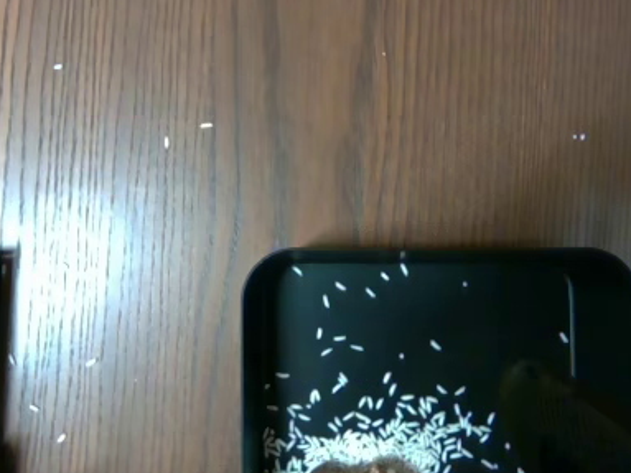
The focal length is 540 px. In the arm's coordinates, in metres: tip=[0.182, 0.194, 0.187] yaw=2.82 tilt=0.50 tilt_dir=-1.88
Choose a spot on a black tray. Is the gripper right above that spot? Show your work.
Black tray: at (495, 302)
Going straight down, the gripper lands at: (249, 288)
Gap right in the picture ≈ 0.132 m
Gap up in the picture ≈ -0.009 m
Picture right, in the arm's axes = (cos(yaw), sin(yaw)) = (cos(2.82), sin(2.82)) = (-0.949, 0.316)
Picture up, in the arm's axes = (-sin(yaw), cos(yaw)) = (-0.316, -0.949)
Move = gap right × picture right + gap up × picture up = 0.132 × (-0.949, 0.316) + (-0.009) × (-0.316, -0.949) = (-0.122, 0.050) m
Goal = tip + move = (0.182, 0.194) + (-0.122, 0.050) = (0.060, 0.244) m
Distance to move = √((-0.122)² + 0.050²) = 0.132 m
Lined up (within 0.02 m)? 0.132 ≥ 0.02, so no
